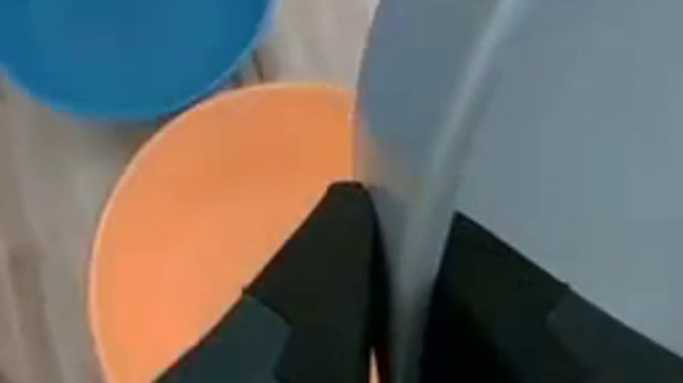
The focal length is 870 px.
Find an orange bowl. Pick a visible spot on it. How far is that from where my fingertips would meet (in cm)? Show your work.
Where the fingertips would meet: pixel (371, 213), depth ~ 10.9 cm
Orange bowl: pixel (227, 176), depth ~ 39.2 cm
Forward = object depth - fingertip depth = 39.2 - 10.9 = 28.3 cm
Right of the fingertips ~ -3.8 cm
Down from the fingertips ~ 3.1 cm
Total distance = sqrt(forward**2 + right**2 + down**2) = sqrt(28.3**2 + (-3.8)**2 + 3.1**2) = 28.7 cm
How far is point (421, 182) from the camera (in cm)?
7.9
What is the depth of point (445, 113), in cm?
7.7
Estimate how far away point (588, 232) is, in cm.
13.8
